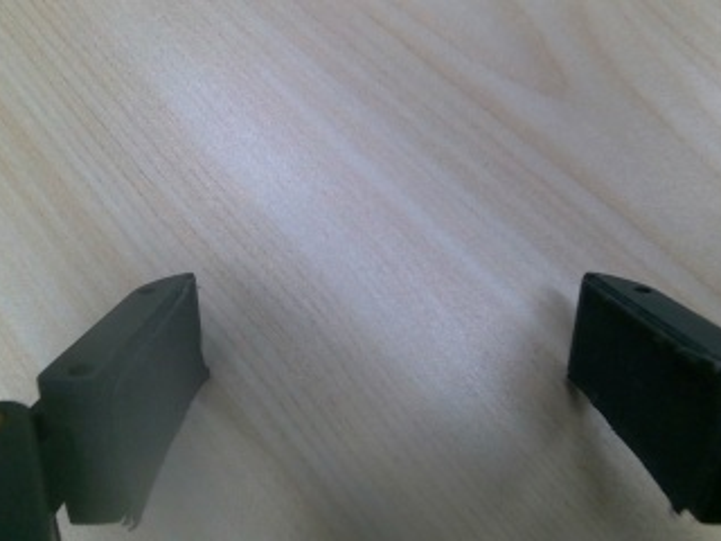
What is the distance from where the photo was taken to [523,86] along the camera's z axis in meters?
0.122

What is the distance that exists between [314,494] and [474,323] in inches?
1.96

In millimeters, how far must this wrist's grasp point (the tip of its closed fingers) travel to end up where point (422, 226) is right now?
19

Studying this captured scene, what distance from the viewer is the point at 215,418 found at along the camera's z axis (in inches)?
4.08

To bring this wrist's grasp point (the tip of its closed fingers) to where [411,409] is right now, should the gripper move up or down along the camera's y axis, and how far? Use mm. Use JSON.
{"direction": "down", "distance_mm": 23}

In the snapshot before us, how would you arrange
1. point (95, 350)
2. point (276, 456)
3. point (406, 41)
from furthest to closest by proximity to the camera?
point (406, 41), point (276, 456), point (95, 350)

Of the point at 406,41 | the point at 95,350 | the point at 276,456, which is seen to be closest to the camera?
the point at 95,350

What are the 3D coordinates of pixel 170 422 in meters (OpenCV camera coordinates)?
(-0.031, 0.024, 0.078)

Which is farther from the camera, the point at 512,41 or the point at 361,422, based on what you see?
the point at 512,41

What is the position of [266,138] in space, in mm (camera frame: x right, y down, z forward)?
(-23, -32, 117)

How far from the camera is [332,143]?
0.385ft

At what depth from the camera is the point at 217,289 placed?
0.359 feet

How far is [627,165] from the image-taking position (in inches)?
4.67

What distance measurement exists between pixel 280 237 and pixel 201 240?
0.060 ft

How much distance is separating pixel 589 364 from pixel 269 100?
0.300 ft

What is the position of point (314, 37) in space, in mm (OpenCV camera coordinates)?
(-12, -59, 124)

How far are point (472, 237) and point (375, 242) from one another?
22mm

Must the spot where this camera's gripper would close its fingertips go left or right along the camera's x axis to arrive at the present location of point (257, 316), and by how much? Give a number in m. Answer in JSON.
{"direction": "left", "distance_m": 0.028}

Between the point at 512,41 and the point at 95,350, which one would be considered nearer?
the point at 95,350

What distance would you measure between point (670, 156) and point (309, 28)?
9.4 cm

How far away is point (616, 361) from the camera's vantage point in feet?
0.262

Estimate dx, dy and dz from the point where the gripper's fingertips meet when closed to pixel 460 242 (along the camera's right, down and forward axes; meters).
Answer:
(0.018, -0.013, 0.001)

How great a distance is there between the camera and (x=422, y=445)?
104 millimetres

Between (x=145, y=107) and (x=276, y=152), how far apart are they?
0.114ft

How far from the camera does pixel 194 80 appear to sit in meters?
0.120

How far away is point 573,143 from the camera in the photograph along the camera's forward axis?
0.119 metres

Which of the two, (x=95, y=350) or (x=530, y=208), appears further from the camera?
(x=530, y=208)
